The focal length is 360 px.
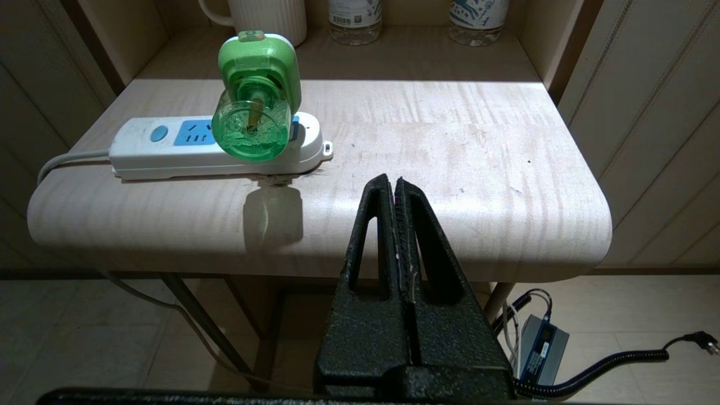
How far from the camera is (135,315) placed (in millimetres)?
1004

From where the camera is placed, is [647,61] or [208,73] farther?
[647,61]

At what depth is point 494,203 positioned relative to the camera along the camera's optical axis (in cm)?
29.4

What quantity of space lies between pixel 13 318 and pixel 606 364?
63.66 inches

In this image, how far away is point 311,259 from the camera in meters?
0.30

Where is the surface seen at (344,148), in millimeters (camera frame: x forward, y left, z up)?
(334, 17, 51)

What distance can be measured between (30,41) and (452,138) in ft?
2.06

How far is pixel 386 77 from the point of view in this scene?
0.41 metres

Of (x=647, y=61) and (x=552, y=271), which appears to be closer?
(x=552, y=271)

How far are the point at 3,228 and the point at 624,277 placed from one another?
166.1 cm

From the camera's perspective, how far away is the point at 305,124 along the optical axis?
31.0cm

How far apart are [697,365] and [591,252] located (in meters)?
0.96

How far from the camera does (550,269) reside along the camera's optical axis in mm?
303

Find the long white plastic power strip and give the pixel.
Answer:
[216,148]

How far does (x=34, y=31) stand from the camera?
0.52 m

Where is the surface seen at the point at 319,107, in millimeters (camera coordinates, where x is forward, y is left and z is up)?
(381, 45, 102)

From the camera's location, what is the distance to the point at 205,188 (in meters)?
0.31

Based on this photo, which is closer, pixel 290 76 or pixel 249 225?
pixel 290 76
